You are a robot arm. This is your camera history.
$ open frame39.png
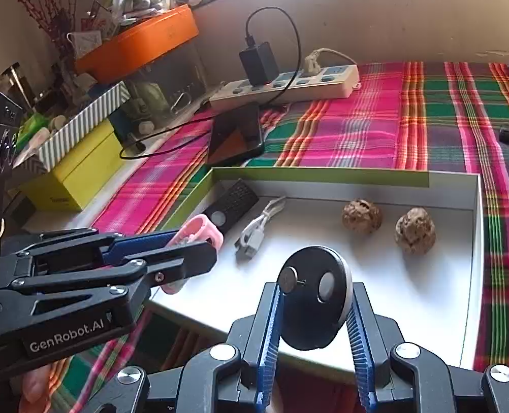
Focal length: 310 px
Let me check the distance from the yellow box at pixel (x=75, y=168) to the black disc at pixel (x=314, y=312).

roughly 49.1 cm

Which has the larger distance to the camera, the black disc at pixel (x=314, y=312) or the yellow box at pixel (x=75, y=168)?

I think the yellow box.

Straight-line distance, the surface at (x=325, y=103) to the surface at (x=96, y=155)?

Roughly 38.8 cm in a straight line.

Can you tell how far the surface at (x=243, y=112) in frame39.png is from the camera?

About 45.9 cm from the camera.

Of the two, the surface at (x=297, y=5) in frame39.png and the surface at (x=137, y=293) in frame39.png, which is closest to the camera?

Pretty sure it's the surface at (x=137, y=293) in frame39.png.

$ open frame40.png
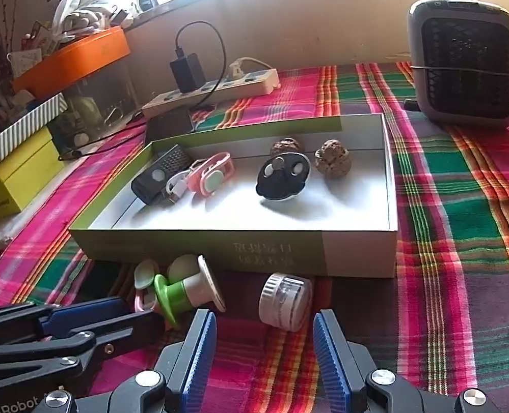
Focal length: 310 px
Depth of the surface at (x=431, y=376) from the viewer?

Somewhere near 10.9 cm.

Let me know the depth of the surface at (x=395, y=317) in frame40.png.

About 13.9 cm from the camera.

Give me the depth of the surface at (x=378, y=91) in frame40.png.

That's 39.2 cm.

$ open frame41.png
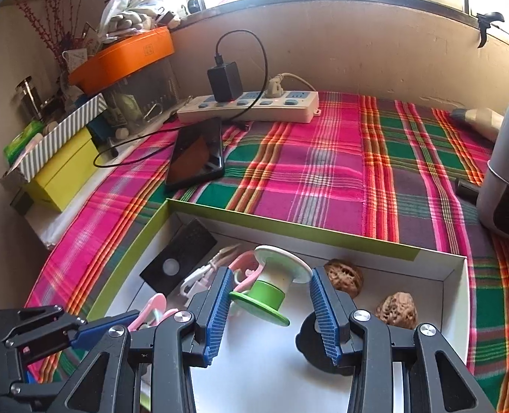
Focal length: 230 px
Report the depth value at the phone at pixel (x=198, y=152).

I'd estimate 29.1 cm.

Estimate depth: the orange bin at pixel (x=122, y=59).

32.1 cm from the camera.

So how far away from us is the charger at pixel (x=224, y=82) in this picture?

About 34.0 cm from the camera.

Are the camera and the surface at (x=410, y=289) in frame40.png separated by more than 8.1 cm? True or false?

True

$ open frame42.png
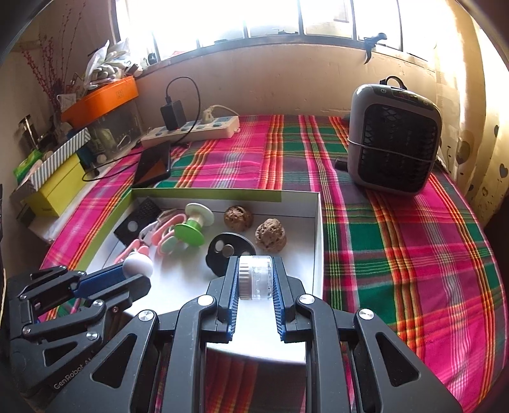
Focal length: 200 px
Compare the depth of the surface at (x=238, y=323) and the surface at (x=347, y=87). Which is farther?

Farther: the surface at (x=347, y=87)

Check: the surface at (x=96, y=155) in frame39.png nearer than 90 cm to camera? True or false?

True

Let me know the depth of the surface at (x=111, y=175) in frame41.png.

Roughly 33.9 cm from the viewpoint.

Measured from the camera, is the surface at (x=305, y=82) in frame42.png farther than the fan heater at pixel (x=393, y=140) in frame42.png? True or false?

True

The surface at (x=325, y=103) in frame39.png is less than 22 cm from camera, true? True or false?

False

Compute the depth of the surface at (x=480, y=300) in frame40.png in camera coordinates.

Around 12.8 cm.

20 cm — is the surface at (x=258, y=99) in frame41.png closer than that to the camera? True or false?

False

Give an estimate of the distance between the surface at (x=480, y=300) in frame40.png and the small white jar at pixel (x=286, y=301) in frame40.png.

Somewhere around 10.5 cm.

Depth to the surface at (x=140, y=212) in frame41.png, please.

Depth: 24.9 cm.

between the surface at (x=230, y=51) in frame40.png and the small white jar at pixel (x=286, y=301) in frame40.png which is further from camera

The surface at (x=230, y=51) in frame40.png sits farther back.

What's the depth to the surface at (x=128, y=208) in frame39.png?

It's 40.3 cm away.

